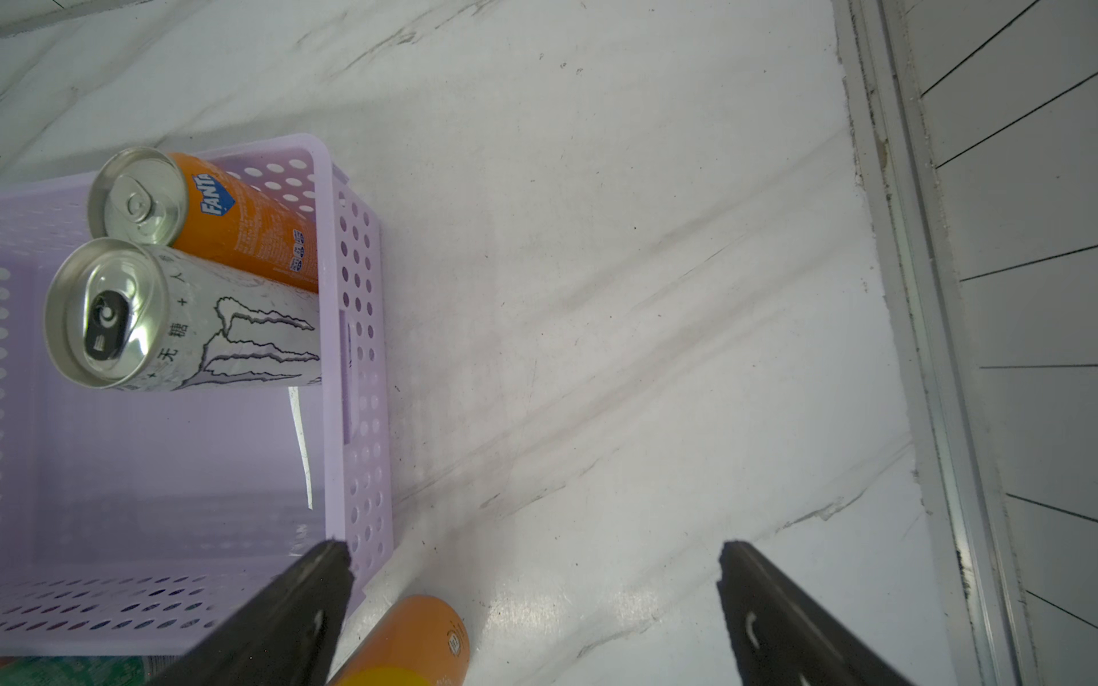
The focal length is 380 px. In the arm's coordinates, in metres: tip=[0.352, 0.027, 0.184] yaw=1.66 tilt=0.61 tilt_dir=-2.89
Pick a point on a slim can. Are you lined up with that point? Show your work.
Slim can: at (158, 320)
Where the gripper would land if lowered straight down: (564, 459)
Error right in the picture ≈ -0.147 m
Error up in the picture ≈ 0.063 m
Picture right, in the arm's axes = (cos(yaw), sin(yaw)) = (cos(1.66), sin(1.66)) = (-0.089, 0.996)
Picture up, in the arm's axes = (-sin(yaw), cos(yaw)) = (-0.996, -0.089)
Move = error right × picture right + error up × picture up = -0.147 × (-0.089, 0.996) + 0.063 × (-0.996, -0.089) = (-0.050, -0.152) m
Goal = tip + move = (0.352, 0.027) + (-0.050, -0.152) = (0.302, -0.125) m
Distance to move = √((-0.050)² + (-0.152)²) = 0.160 m
Lined up (within 0.02 m)? 0.160 ≥ 0.02, so no
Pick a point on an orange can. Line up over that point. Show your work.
Orange can: at (413, 651)
Where the gripper would land if lowered straight down: (564, 459)
Error right in the picture ≈ -0.080 m
Error up in the picture ≈ -0.089 m
Picture right, in the arm's axes = (cos(yaw), sin(yaw)) = (cos(1.66), sin(1.66)) = (-0.089, 0.996)
Picture up, in the arm's axes = (-sin(yaw), cos(yaw)) = (-0.996, -0.089)
Move = error right × picture right + error up × picture up = -0.080 × (-0.089, 0.996) + (-0.089) × (-0.996, -0.089) = (0.096, -0.072) m
Goal = tip + move = (0.352, 0.027) + (0.096, -0.072) = (0.448, -0.045) m
Distance to move = √(0.096² + (-0.072)²) = 0.120 m
Already lined up (within 0.02 m)? 0.120 ≥ 0.02, so no
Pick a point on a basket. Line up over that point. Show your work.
Basket: at (158, 515)
Where the gripper would land if lowered straight down: (564, 459)
Error right in the picture ≈ -0.312 m
Error up in the picture ≈ -0.047 m
Picture right, in the arm's axes = (cos(yaw), sin(yaw)) = (cos(1.66), sin(1.66)) = (-0.089, 0.996)
Picture up, in the arm's axes = (-sin(yaw), cos(yaw)) = (-0.996, -0.089)
Move = error right × picture right + error up × picture up = -0.312 × (-0.089, 0.996) + (-0.047) × (-0.996, -0.089) = (0.075, -0.307) m
Goal = tip + move = (0.352, 0.027) + (0.075, -0.307) = (0.427, -0.280) m
Distance to move = √(0.075² + (-0.307)²) = 0.316 m
Already lined up (within 0.02 m)? 0.316 ≥ 0.02, so no
